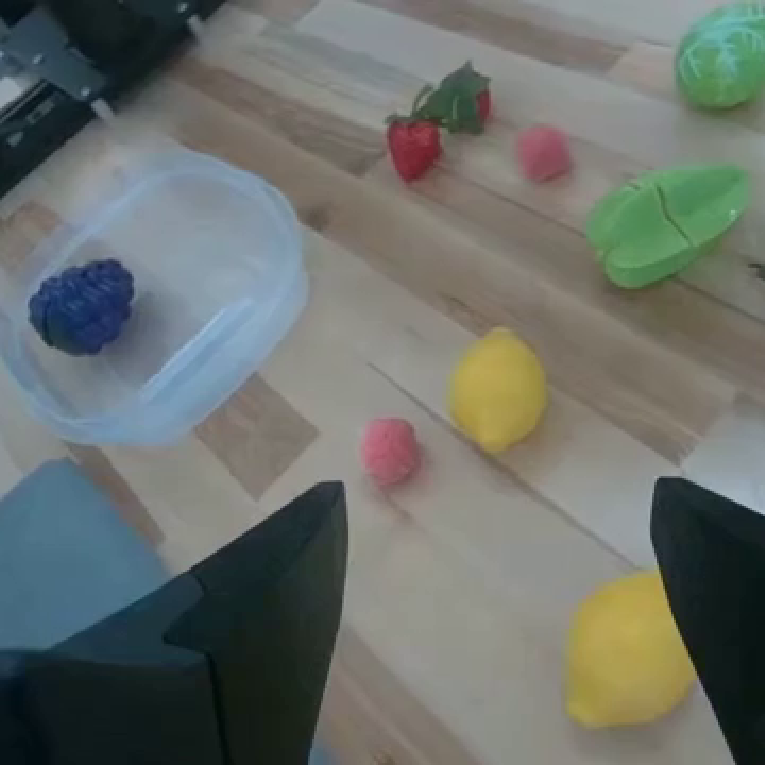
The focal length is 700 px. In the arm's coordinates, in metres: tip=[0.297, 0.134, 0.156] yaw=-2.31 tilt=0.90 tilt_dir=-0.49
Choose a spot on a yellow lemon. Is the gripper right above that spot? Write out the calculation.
Yellow lemon: at (630, 668)
Going straight down, the gripper lands at: (594, 641)
Offset right in the image ≈ 0.011 m
Offset up in the image ≈ -0.009 m
Image right, in the arm's axes = (cos(yaw), sin(yaw)) = (cos(-2.31), sin(-2.31)) = (-0.674, -0.739)
Image up, in the arm's axes = (-sin(yaw), cos(yaw)) = (0.739, -0.674)
Move = offset right × image right + offset up × image up = 0.011 × (-0.674, -0.739) + (-0.009) × (0.739, -0.674) = (-0.014, -0.002) m
New position = tip + move = (0.297, 0.134) + (-0.014, -0.002) = (0.283, 0.132) m
Distance to move = √((-0.014)² + (-0.002)²) = 0.014 m
Lined up (within 0.02 m)? 0.014 < 0.02, so yes
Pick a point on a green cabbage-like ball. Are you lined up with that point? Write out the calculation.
Green cabbage-like ball: at (727, 49)
Going straight down, the gripper lands at: (594, 641)
Offset right in the image ≈ 0.092 m
Offset up in the image ≈ 0.270 m
Image right, in the arm's axes = (cos(yaw), sin(yaw)) = (cos(-2.31), sin(-2.31)) = (-0.674, -0.739)
Image up, in the arm's axes = (-sin(yaw), cos(yaw)) = (0.739, -0.674)
Move = offset right × image right + offset up × image up = 0.092 × (-0.674, -0.739) + 0.270 × (0.739, -0.674) = (0.138, -0.250) m
New position = tip + move = (0.297, 0.134) + (0.138, -0.250) = (0.435, -0.116) m
Distance to move = √(0.138² + (-0.250)²) = 0.286 m
Lined up (within 0.02 m)? 0.286 ≥ 0.02, so no
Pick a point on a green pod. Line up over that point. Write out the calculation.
Green pod: at (668, 213)
Going straight down, the gripper lands at: (594, 641)
Offset right in the image ≈ 0.051 m
Offset up in the image ≈ 0.176 m
Image right, in the arm's axes = (cos(yaw), sin(yaw)) = (cos(-2.31), sin(-2.31)) = (-0.674, -0.739)
Image up, in the arm's axes = (-sin(yaw), cos(yaw)) = (0.739, -0.674)
Move = offset right × image right + offset up × image up = 0.051 × (-0.674, -0.739) + 0.176 × (0.739, -0.674) = (0.096, -0.156) m
New position = tip + move = (0.297, 0.134) + (0.096, -0.156) = (0.393, -0.022) m
Distance to move = √(0.096² + (-0.156)²) = 0.183 m
Lined up to begin with (within 0.02 m)? 0.183 ≥ 0.02, so no
